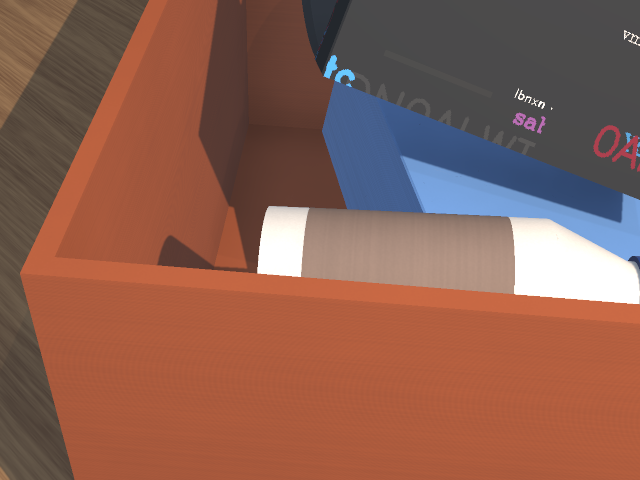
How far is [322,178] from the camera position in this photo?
64.9cm

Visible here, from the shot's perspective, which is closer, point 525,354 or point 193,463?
point 525,354

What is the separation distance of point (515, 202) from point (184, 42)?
0.173 metres

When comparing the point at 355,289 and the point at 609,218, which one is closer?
the point at 355,289

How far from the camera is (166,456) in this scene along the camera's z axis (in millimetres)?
317

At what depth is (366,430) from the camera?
29.7 cm

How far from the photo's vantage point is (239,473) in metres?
0.320

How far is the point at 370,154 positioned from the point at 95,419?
0.691 ft

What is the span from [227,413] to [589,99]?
0.633 ft

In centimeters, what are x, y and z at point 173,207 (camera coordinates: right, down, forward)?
(-7.1, -1.6, 43.4)

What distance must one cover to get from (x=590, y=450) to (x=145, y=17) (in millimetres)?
242

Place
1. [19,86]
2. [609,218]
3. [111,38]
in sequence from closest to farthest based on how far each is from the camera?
[609,218] < [19,86] < [111,38]

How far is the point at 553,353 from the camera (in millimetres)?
265

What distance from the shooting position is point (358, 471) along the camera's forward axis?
0.313m

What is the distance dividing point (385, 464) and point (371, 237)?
7.8cm

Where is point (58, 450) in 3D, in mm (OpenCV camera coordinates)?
(-138, 111, 474)

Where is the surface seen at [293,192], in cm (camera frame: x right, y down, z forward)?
(-1.9, -3.4, 63.6)

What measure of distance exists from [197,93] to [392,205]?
12.5cm

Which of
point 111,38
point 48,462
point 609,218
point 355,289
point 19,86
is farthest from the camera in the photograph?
point 111,38

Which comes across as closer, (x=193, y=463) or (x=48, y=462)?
(x=193, y=463)

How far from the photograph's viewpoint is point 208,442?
0.309m

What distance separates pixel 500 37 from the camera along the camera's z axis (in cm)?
35.5

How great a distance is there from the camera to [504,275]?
0.989 feet
